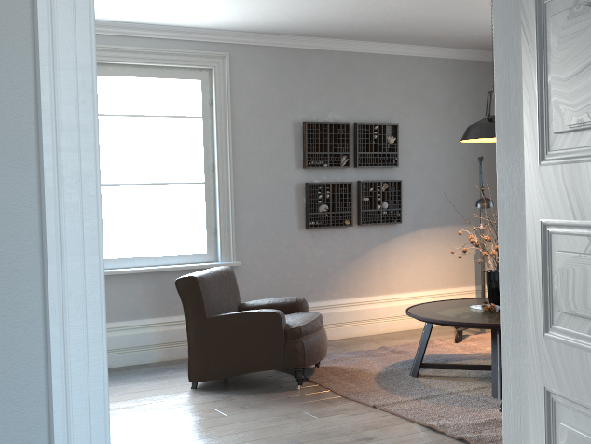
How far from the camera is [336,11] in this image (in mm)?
6393

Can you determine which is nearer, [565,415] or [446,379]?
[565,415]

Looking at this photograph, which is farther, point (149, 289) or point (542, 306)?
point (149, 289)

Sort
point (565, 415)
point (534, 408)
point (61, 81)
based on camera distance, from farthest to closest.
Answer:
point (534, 408)
point (565, 415)
point (61, 81)

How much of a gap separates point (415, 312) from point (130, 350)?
7.92ft

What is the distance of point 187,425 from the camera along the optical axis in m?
4.83

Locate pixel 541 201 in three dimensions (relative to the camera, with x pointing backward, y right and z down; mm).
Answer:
(-2502, 750, -61)

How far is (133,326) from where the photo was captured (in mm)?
6728

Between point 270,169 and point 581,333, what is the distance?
5.14 meters

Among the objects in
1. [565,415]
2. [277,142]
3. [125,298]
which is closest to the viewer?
[565,415]

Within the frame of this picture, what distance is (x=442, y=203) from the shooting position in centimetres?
817

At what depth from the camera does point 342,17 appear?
660cm

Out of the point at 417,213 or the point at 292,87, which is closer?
the point at 292,87

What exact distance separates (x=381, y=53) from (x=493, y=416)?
4.11 metres

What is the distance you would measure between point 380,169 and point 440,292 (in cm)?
139

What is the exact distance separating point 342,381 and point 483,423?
142 centimetres

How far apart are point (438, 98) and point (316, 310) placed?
8.03ft

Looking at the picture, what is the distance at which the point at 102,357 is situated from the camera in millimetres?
1924

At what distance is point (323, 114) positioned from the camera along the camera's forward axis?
7.54 metres

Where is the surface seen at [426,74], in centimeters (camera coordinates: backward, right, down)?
(-807, 129, -145)

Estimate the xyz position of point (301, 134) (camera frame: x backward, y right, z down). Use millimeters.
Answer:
(-7439, 56, -785)

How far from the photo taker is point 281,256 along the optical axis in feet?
24.1

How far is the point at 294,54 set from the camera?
24.3ft
